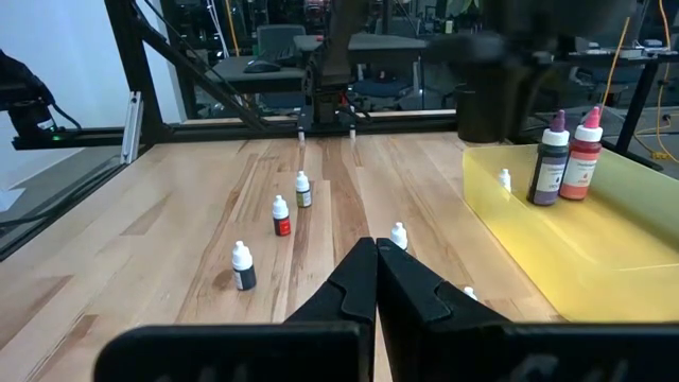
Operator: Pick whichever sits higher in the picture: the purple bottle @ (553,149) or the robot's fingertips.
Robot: the purple bottle @ (553,149)
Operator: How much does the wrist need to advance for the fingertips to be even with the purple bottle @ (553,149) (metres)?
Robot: 0.315 m
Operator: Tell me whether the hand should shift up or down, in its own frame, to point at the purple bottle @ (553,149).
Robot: down
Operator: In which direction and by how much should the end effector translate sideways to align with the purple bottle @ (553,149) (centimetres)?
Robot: 24.7 cm to the right
